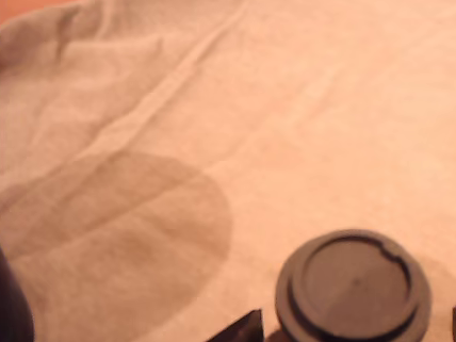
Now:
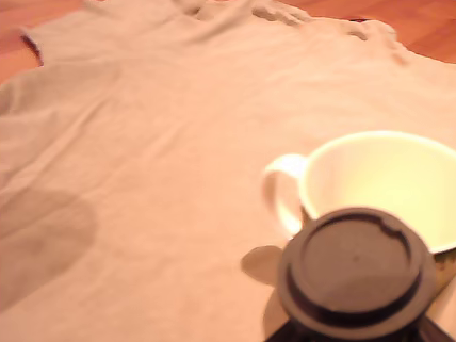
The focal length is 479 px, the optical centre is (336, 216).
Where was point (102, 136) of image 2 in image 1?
[227, 80]
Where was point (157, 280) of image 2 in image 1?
hidden
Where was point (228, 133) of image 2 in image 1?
[404, 88]
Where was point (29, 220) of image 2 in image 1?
[127, 203]
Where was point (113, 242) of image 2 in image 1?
[259, 254]
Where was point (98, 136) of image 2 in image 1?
[221, 80]
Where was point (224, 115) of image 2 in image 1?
[392, 61]
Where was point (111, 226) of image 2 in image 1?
[253, 225]
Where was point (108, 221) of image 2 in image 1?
[248, 215]
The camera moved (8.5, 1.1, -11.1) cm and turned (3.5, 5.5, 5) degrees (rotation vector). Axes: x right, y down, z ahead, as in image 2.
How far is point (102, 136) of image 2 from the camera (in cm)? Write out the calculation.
In image 1: (227, 80)
Lens distortion: small
Without the rotation = (227, 80) rotated by (-3.5, -5.5, -5) degrees = (169, 120)
Shift in x = 169 − 102 = 67 px
Pixels from centre = 169 − 336 = -167 px
Depth = (focal length × move right − pixels from centre × move ahead) / shift = (479 × 8.5 − (-167) × (-11.1)) / 67 = (4071.5 − 1853.7) / 67 = 2217.8 / 67 = 33.1 cm
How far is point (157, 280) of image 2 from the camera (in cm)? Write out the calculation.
In image 1: hidden, so can't triangulate
Depth by eye ≈ 25.2 cm
